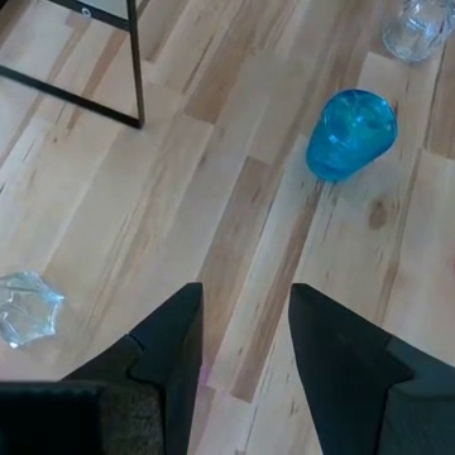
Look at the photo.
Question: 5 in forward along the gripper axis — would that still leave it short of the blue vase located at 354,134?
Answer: yes

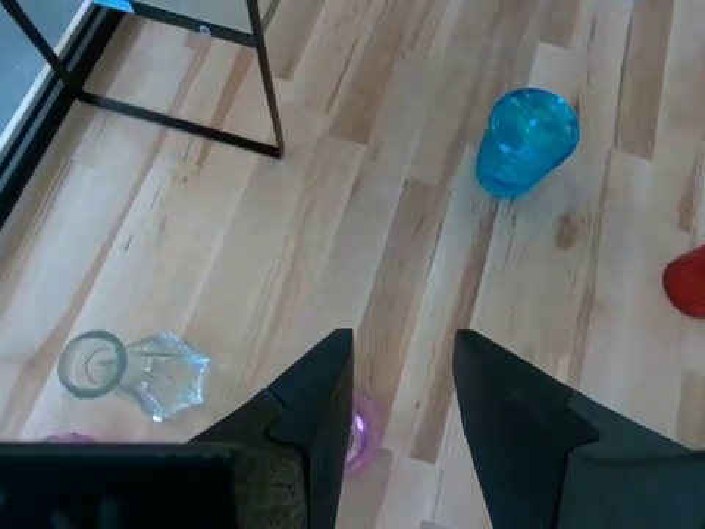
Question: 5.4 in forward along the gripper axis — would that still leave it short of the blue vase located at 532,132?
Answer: yes

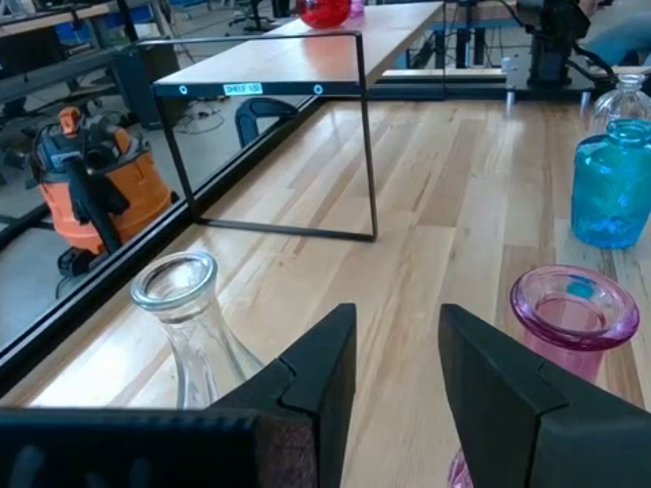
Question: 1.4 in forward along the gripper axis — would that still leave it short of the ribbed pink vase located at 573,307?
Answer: no

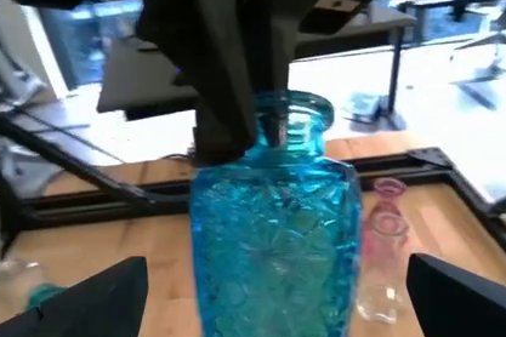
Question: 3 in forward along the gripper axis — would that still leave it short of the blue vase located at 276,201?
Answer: no

